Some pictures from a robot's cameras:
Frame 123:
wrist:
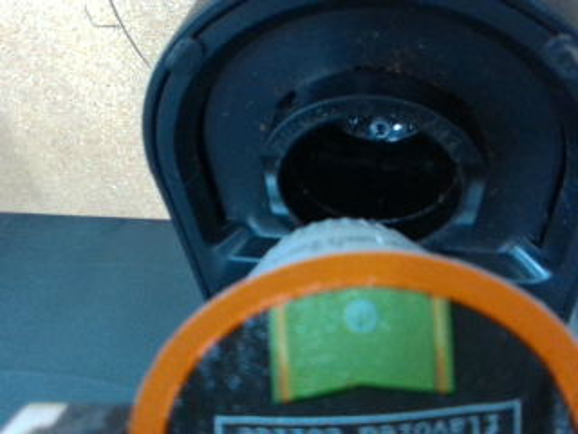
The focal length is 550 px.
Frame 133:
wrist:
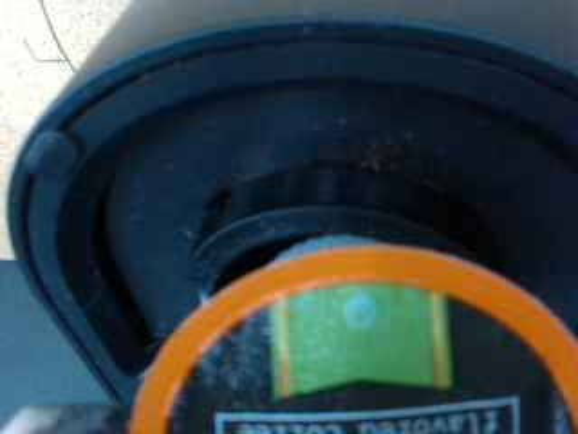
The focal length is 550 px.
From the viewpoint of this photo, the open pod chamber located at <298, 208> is 84 millimetres away.
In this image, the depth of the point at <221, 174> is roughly 92 millimetres.
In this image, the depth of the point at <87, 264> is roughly 106 millimetres.
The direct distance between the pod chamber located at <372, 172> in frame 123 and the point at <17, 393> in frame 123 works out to 434 millimetres.
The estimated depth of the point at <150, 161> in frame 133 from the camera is 91 millimetres.
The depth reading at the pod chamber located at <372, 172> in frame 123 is 183 millimetres.
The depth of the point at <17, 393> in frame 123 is 481 millimetres.
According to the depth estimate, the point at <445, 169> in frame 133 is 85 millimetres from the camera.
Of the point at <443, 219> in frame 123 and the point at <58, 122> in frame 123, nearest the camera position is the point at <443, 219> in frame 123.
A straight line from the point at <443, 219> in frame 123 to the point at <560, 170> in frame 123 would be 31 millimetres long.
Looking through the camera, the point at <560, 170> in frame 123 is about 137 millimetres away.
